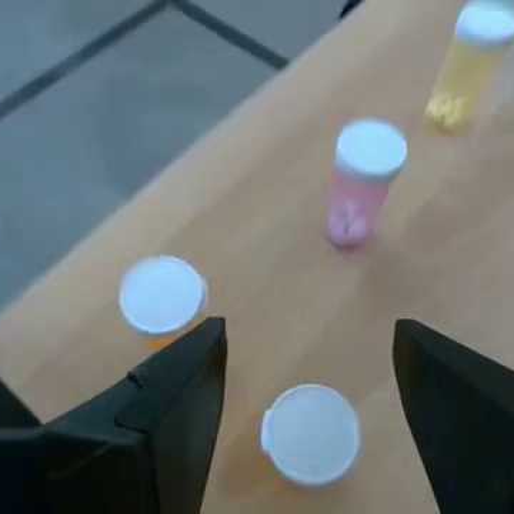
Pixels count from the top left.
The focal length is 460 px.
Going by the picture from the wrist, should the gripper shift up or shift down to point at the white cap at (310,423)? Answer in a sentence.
It has to go down to point at the white cap at (310,423).
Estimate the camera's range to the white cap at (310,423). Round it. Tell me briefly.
Close to 13 centimetres.
